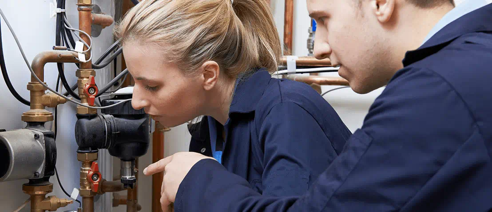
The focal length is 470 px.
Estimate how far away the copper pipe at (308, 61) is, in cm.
179.7
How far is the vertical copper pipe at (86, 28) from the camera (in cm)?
132.8
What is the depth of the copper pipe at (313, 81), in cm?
202.9
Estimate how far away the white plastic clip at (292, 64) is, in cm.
172.9
